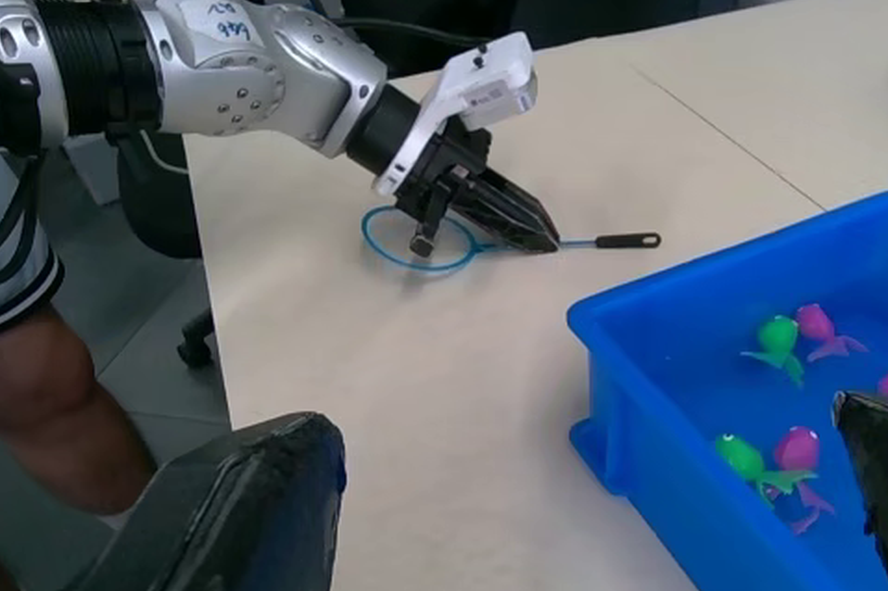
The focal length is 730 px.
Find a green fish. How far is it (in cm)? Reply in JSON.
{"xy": [746, 454], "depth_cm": 30.4}
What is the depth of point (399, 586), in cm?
29.6
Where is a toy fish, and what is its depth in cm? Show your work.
Location: (779, 334)
Endpoints: (772, 366), (796, 322)
Apparent size = sqrt((796 - 772)^2 + (366 - 322)^2) = 50 px
Actual size: about 2.3 cm
Distance = focal length * actual size / apparent size = 730 * 2.3 / 50 = 33.6 cm
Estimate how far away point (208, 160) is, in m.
0.543
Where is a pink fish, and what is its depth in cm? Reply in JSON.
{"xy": [811, 317], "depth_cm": 35.0}
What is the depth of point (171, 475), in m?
0.069
